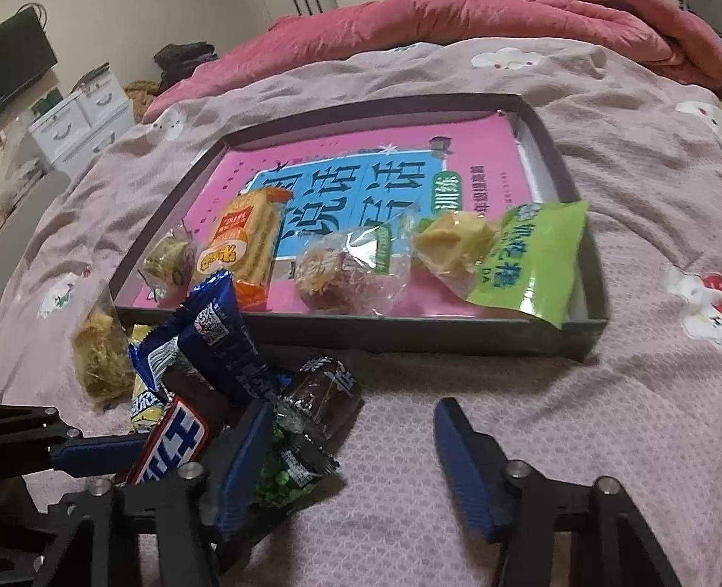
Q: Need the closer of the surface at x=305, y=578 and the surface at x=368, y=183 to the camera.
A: the surface at x=305, y=578
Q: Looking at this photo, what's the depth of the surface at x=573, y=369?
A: 11.0 cm
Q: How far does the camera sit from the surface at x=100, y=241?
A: 29.8 cm
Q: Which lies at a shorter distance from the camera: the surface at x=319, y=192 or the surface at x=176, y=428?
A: the surface at x=176, y=428
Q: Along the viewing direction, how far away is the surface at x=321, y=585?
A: 8.5 cm
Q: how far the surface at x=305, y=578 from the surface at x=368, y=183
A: 23.1 cm
